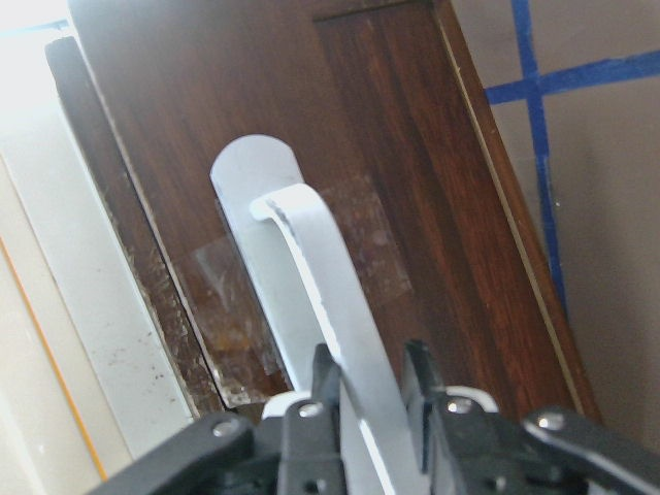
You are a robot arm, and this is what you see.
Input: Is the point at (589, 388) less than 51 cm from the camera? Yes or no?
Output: yes
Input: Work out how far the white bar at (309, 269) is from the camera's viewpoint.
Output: 13.0 cm
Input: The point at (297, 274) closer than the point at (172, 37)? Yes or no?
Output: yes
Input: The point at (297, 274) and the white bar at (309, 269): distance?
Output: 2.8 cm
